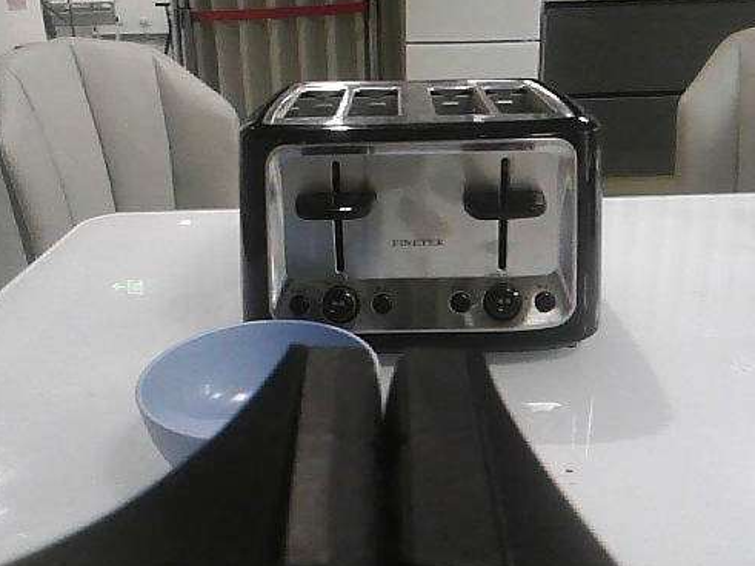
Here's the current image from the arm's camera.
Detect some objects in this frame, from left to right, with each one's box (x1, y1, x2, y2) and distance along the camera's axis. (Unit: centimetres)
1. blue bowl: [135, 320, 378, 464]; 47.0 cm
2. silver black toaster: [240, 80, 601, 351]; 52.6 cm

